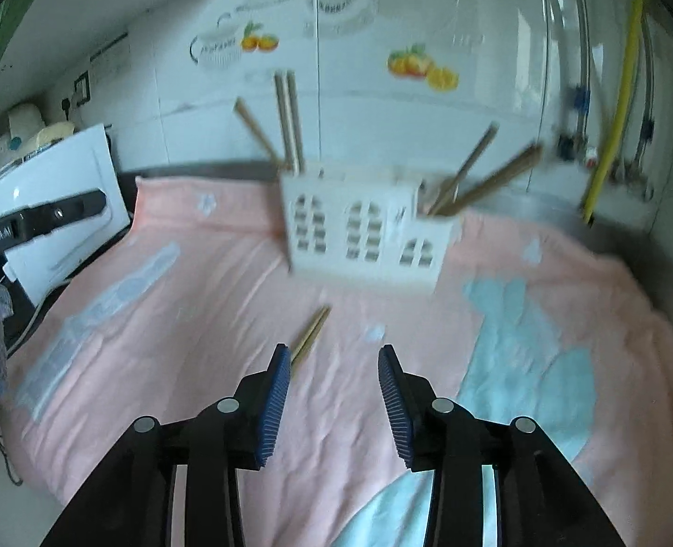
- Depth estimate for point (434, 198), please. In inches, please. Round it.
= 13
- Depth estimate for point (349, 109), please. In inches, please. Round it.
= 14
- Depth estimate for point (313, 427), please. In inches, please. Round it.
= 8
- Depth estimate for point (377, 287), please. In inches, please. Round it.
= 14
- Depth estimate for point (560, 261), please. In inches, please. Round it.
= 14
